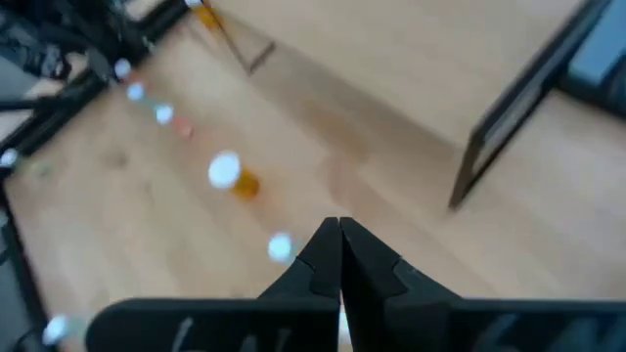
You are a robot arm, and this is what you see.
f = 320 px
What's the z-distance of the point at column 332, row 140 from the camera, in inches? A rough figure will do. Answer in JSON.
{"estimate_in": 18}
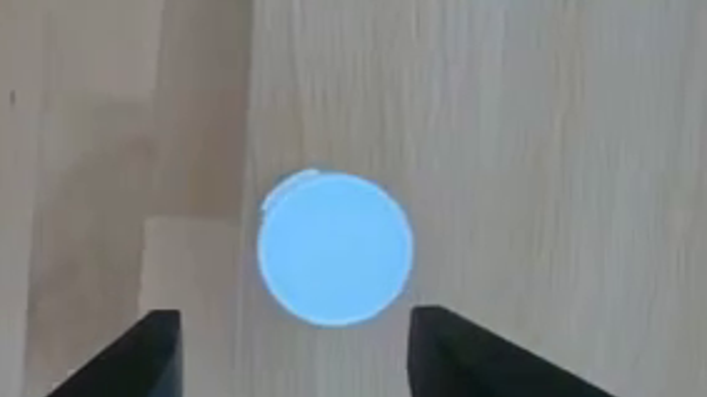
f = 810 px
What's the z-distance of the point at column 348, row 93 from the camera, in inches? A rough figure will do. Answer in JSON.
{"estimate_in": 8}
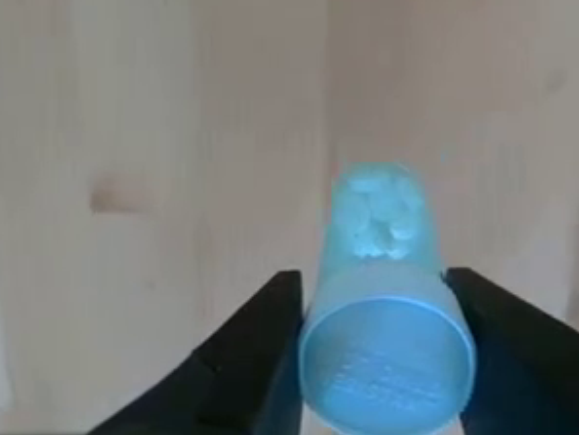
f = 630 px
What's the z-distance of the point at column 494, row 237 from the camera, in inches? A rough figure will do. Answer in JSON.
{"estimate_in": 9}
